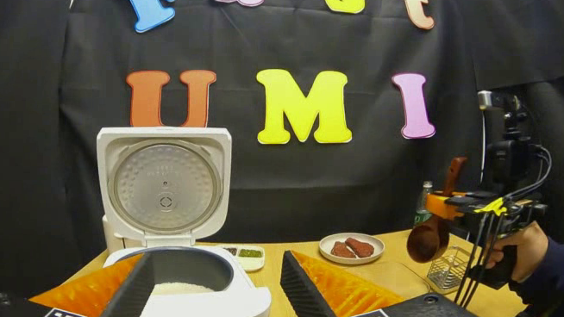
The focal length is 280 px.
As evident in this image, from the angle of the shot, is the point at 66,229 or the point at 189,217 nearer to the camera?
the point at 189,217

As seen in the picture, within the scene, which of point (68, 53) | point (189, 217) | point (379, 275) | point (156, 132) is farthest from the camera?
point (68, 53)

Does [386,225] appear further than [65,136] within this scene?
Yes

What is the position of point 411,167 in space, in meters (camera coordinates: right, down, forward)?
(0.539, 0.052, 1.047)

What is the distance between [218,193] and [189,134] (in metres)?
0.129

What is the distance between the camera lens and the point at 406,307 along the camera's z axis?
0.255 ft

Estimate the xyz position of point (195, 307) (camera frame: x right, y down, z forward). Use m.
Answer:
(-0.084, 0.189, 0.249)

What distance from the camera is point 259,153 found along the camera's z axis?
951 mm

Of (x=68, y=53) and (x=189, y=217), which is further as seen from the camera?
(x=68, y=53)

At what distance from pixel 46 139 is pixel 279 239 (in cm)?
92.3

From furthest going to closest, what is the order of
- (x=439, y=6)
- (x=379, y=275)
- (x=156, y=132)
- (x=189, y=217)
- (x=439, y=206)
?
(x=439, y=6) > (x=379, y=275) > (x=189, y=217) > (x=156, y=132) > (x=439, y=206)

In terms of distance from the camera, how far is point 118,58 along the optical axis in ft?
2.645

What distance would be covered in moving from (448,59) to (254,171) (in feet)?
3.519

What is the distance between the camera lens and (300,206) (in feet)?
3.213

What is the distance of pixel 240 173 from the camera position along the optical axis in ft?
3.074

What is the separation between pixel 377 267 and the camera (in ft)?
2.163

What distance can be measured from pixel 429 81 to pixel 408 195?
54.8cm

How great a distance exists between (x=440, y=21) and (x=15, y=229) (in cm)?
197.5

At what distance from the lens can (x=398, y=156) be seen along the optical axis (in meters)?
1.025

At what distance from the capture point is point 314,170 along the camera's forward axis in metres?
0.987

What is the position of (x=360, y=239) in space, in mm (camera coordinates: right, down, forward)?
(258, 294, 830)

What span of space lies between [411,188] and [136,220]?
1.016 metres

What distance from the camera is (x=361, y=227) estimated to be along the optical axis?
1.028 metres
